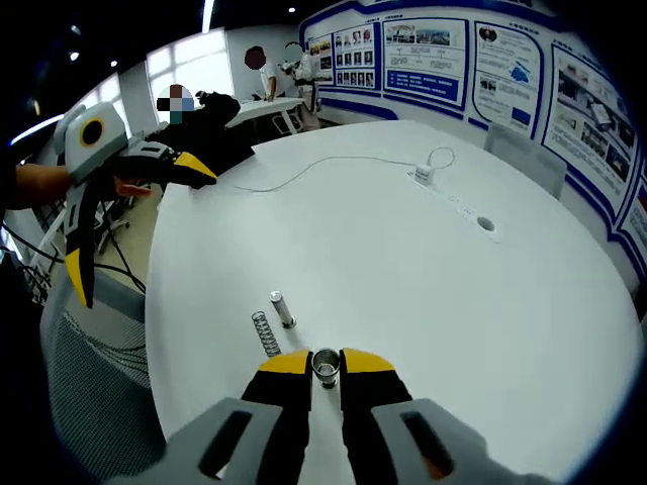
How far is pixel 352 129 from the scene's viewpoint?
2.417 ft

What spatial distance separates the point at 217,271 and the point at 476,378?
1.196ft

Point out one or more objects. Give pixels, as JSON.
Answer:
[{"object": "mesh chair", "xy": [95, 374]}]

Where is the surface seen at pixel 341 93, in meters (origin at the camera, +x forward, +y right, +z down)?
(2.851, 0.235, -2.619)

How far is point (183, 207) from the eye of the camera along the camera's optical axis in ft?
1.392

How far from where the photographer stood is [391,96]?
209.5 centimetres

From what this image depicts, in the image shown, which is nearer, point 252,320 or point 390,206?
point 252,320

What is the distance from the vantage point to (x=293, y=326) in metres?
0.224

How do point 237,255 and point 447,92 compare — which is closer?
point 237,255

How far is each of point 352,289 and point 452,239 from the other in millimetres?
190

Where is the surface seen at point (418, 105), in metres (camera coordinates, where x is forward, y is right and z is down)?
(1.858, 1.037, -1.653)

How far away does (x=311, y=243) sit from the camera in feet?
1.030

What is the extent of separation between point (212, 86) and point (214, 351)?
458.6 centimetres

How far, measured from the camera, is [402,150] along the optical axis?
57.6 centimetres

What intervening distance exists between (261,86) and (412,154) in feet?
14.064

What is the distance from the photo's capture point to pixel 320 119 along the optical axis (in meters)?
3.823

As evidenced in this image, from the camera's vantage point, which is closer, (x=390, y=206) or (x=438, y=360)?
(x=438, y=360)

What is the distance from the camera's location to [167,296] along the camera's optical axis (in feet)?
0.828
